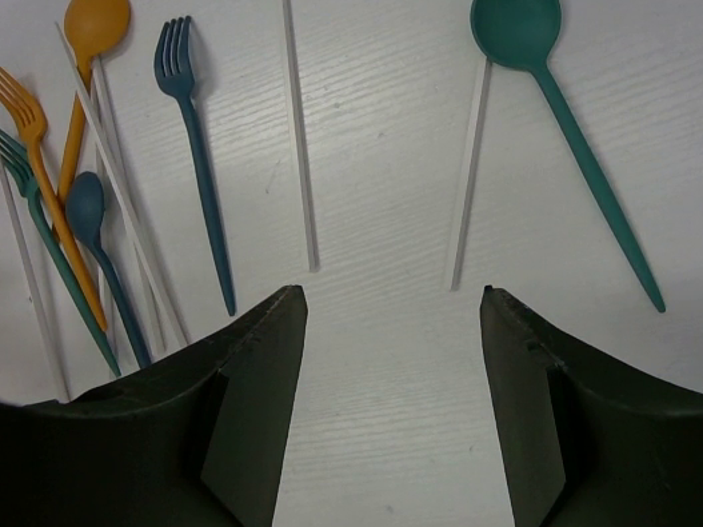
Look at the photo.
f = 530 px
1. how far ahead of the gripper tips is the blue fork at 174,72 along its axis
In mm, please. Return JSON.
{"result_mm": 173}
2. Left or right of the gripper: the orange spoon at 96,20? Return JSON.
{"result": "left"}
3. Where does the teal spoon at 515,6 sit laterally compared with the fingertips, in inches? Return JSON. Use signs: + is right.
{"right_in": 2.2}
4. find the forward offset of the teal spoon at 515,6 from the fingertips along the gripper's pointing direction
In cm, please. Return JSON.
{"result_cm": 15.3}
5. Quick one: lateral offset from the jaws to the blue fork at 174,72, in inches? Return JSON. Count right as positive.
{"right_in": -4.8}
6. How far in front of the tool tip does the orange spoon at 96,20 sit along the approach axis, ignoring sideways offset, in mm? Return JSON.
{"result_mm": 211}
